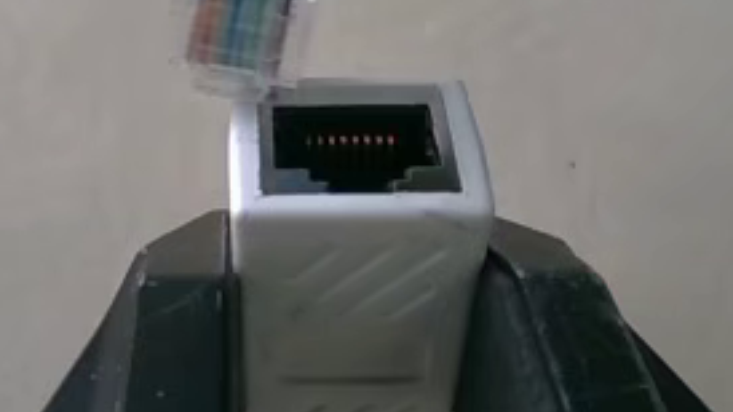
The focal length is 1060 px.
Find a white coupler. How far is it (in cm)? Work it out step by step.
Position in the image: (359, 322)
Edge pixels: (236, 276), (477, 276)
Size in the image = 477 − 236 = 241 px
True size ≈ 1.9 cm
Depth = focal length × true size ÷ size in the image = 1060 × 1.9 ÷ 241 = 8.4 cm
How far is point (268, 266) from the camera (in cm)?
8.5
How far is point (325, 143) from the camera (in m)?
0.090
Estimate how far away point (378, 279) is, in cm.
8.6
